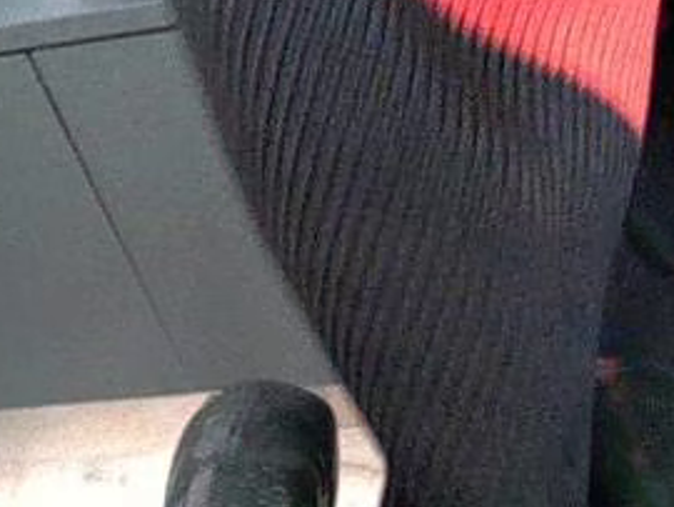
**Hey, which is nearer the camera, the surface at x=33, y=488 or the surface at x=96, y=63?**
The surface at x=96, y=63 is closest.

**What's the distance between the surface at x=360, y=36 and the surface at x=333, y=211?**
It comes to 11 mm.

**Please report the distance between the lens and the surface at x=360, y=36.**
Estimated at 67 mm.

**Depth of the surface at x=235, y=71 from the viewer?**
Maybe 69 mm.

